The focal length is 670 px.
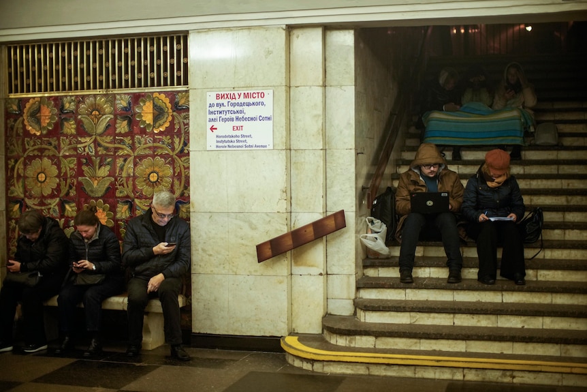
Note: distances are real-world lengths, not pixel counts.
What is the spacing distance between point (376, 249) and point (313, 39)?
2.28 metres

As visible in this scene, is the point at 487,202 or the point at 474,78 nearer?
the point at 487,202

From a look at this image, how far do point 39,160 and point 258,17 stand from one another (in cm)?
306

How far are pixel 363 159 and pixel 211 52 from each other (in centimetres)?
196

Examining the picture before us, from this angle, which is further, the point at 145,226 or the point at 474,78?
the point at 474,78

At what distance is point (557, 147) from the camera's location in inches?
354

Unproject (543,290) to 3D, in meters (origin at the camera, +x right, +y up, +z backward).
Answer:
(2.36, -0.89, -6.32)

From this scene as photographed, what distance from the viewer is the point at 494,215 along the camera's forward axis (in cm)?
682

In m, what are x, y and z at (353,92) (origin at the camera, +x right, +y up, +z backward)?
(0.60, 1.04, -6.73)

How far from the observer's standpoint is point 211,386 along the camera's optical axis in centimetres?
563

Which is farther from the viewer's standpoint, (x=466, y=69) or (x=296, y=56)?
(x=466, y=69)

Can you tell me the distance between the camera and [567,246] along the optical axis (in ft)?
22.9

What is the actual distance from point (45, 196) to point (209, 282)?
7.43ft

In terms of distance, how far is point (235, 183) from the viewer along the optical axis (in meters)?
6.82

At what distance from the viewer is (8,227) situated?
7.76 metres

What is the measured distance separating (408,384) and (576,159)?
4538mm

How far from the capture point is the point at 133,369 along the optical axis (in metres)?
6.17

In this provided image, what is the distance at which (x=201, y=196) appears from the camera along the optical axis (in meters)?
6.92

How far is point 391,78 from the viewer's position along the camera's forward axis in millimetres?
9188

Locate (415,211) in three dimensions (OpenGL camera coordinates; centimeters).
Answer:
(127, -16, -696)

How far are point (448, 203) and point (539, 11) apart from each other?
204 centimetres
